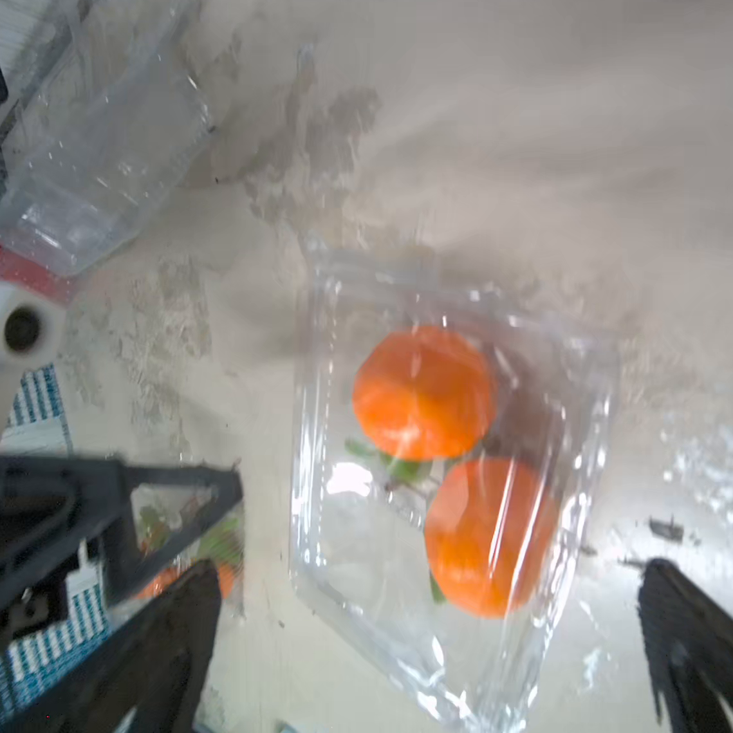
Looking at the orange at (490, 525), how wide is it? In inches, please.
About 2.3 inches.
